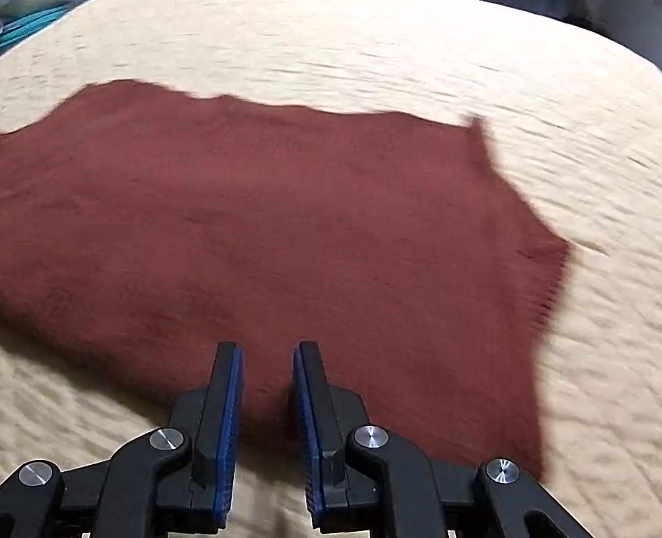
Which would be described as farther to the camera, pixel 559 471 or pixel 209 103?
pixel 209 103

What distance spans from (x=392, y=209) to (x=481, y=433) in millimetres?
105

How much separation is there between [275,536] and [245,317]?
0.250 feet

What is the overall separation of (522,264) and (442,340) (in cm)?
5.5

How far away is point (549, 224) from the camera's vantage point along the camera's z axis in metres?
0.21

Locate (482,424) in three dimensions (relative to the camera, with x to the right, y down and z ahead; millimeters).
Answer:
(49, 48, 123)

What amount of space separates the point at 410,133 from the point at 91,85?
0.822ft

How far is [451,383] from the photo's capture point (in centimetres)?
13.3

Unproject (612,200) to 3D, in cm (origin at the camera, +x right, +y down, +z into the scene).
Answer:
(18.0, -4.0, 22.7)

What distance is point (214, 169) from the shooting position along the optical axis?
0.21 m

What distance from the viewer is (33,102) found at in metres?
0.31

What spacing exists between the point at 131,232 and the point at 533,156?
0.24 meters

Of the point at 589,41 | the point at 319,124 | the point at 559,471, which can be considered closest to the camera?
the point at 559,471

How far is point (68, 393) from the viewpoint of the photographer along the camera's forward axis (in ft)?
0.45

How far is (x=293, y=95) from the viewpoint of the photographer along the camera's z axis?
293 millimetres

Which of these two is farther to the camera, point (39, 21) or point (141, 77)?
point (39, 21)

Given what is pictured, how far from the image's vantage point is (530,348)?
143 millimetres

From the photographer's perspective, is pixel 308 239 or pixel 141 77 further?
pixel 141 77

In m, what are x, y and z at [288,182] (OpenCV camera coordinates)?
(-0.020, -0.041, 0.201)

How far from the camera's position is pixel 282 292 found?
156mm

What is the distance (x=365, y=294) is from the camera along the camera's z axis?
157 mm

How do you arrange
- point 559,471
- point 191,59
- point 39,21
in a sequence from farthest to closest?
1. point 39,21
2. point 191,59
3. point 559,471

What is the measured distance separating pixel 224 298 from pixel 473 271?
0.319 ft
